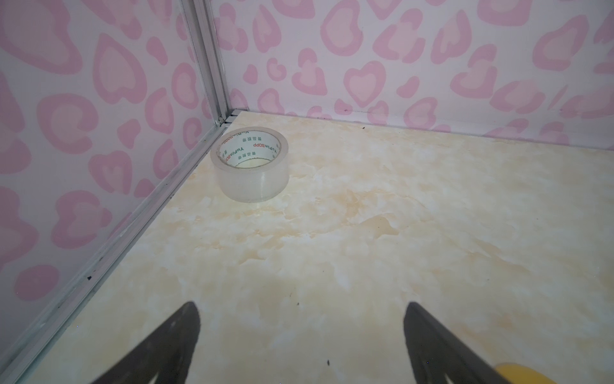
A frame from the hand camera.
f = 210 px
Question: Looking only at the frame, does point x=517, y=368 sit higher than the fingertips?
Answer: no

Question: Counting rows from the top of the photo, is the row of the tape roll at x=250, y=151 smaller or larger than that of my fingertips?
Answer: smaller

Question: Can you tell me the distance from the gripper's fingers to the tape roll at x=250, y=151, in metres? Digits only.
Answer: 0.27

